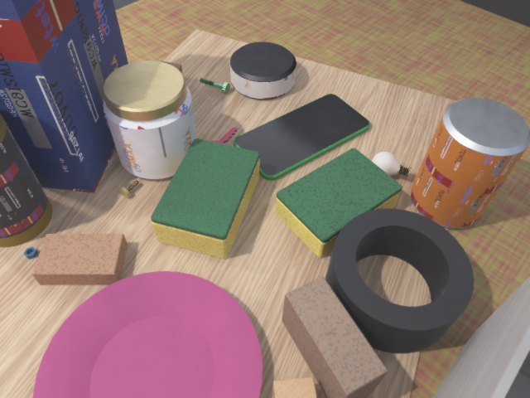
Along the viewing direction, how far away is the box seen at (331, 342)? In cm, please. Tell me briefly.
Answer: Roughly 31.7 cm from the viewpoint.
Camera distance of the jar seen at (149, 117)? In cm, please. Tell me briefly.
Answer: 40.9 cm, roughly.
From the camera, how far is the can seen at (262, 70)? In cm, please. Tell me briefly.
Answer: Around 54.6 cm.
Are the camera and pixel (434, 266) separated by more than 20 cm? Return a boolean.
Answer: true
